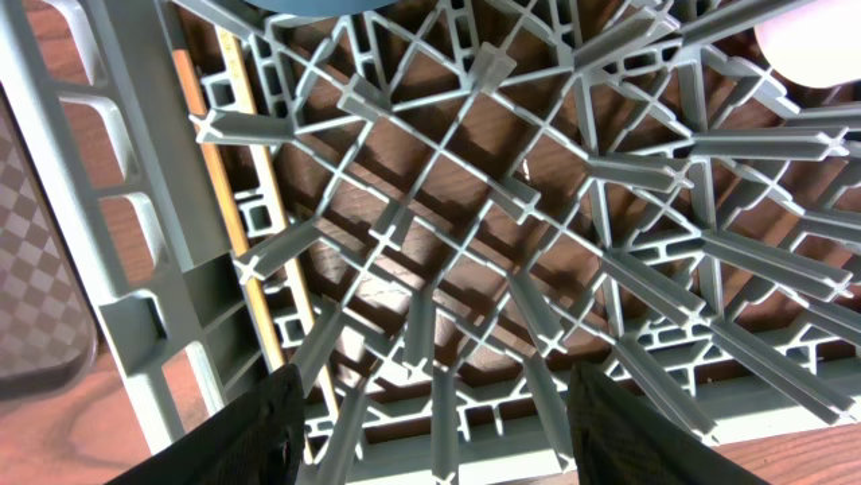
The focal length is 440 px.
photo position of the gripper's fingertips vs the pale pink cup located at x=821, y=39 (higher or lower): Lower.
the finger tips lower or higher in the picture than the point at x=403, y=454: Higher.
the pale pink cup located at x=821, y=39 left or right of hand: Right.
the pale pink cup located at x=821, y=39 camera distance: 7.3 inches.
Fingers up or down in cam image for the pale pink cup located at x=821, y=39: Up.
